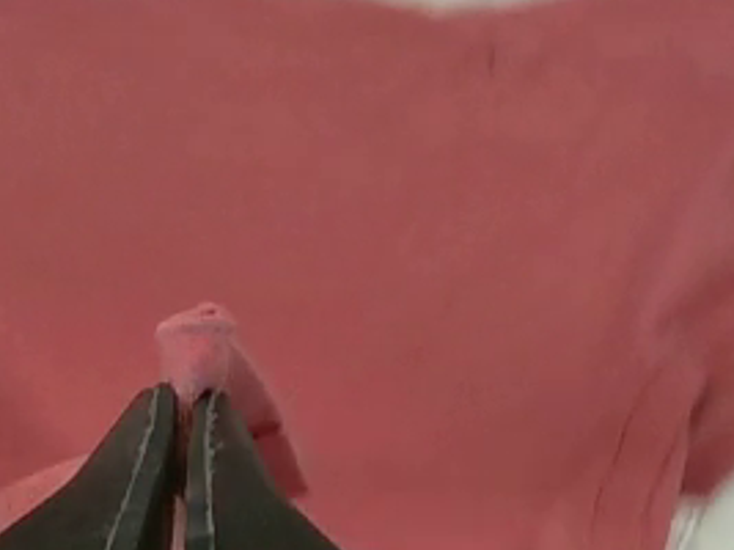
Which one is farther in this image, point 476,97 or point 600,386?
point 476,97

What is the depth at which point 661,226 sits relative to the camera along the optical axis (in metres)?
0.501

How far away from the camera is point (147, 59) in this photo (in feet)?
2.066

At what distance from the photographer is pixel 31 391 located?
0.543 meters

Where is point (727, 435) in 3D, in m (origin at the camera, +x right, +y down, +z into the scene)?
(0.143, 0.065, 0.452)

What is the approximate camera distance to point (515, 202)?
0.524m

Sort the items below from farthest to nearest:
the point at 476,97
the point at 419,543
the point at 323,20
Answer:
the point at 323,20
the point at 476,97
the point at 419,543

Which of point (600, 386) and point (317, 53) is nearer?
point (600, 386)

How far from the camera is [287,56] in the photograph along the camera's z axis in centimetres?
60.2

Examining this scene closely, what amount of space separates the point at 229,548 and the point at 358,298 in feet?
1.419

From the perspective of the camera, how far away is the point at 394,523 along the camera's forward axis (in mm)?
465

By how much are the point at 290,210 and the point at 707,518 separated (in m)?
0.245

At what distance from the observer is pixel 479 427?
1.570 ft

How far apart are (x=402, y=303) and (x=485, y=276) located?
40 millimetres

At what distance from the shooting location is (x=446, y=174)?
0.541 metres

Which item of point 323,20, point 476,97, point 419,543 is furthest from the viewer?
point 323,20

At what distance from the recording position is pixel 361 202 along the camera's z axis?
1.792ft

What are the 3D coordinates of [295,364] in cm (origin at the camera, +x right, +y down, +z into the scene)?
(-3.5, 4.2, 51.3)

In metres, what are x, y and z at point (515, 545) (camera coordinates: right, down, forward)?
(0.060, 0.111, 0.451)

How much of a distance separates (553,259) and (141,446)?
405 mm

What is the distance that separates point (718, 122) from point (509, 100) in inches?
3.84

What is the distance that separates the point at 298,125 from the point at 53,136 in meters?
0.154

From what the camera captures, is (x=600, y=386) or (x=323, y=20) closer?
(x=600, y=386)
